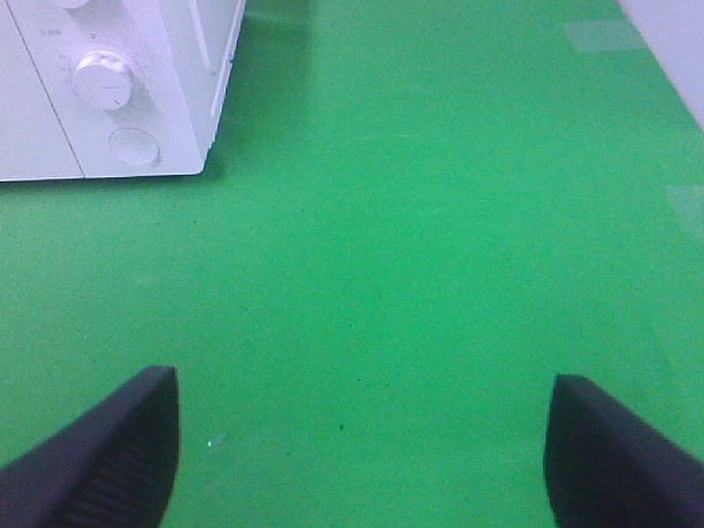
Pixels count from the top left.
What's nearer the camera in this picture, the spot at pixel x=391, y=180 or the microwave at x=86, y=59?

the microwave at x=86, y=59

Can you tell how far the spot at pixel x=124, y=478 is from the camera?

90 mm

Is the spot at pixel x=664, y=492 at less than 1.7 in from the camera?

no

